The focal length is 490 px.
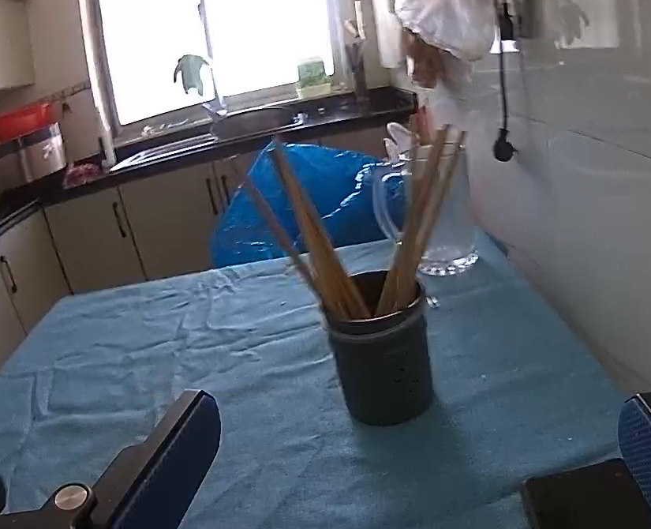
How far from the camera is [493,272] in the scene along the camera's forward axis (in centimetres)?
56.4

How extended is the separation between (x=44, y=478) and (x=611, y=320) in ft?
2.172

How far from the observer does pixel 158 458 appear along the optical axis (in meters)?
0.087

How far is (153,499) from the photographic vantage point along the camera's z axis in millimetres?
81

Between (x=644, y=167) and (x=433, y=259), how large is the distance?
282mm

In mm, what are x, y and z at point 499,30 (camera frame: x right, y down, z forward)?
(256, -363, 649)

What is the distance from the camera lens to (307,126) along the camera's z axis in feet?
5.117

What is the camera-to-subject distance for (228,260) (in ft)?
2.968

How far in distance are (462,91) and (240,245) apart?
582 mm

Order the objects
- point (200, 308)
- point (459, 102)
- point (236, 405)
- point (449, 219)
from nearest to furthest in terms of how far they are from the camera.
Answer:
point (236, 405), point (449, 219), point (200, 308), point (459, 102)

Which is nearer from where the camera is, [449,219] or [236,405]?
[236,405]

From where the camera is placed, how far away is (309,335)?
1.708 ft

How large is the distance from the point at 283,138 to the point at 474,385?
4.314 feet

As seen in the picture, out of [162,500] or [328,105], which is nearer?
[162,500]

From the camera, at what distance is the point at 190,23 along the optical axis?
199.3 centimetres

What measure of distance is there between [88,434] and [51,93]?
213.4 cm

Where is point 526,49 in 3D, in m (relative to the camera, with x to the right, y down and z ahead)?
(0.286, -0.321, 0.620)

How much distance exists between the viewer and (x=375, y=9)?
1.716 metres

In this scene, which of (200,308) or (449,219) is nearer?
(449,219)

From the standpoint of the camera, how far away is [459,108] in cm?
103.8

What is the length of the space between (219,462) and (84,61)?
218.3 cm

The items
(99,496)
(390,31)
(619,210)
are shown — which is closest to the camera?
(99,496)

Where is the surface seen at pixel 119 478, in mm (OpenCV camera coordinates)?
(-41, 40, 80)
